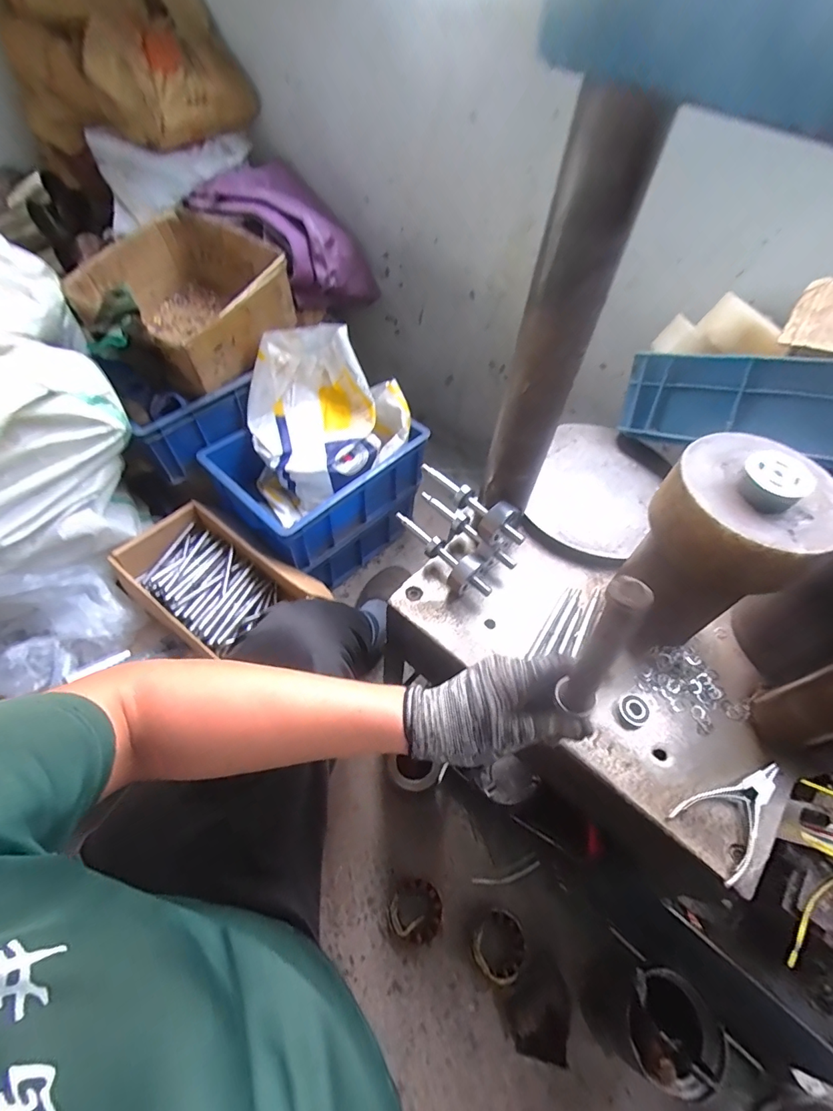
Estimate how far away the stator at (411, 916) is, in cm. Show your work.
Edges: (416, 878), (416, 945)
True span across the view: about 10.7 cm
Span in pixels = 945 - 878 = 67 px
Focal length: about 460 px
Depth = focal length * true span / span in pixels = 460 * 10.7 / 67 = 73.5 cm
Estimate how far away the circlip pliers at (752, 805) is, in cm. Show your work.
Edges: (776, 764), (729, 888)
True span across the view: about 13.1 cm
Span in pixels = sqrt((776 - 729)^2 + (888 - 764)^2) = 133 px
Depth = focal length * true span / span in pixels = 460 * 13.1 / 133 = 45.3 cm
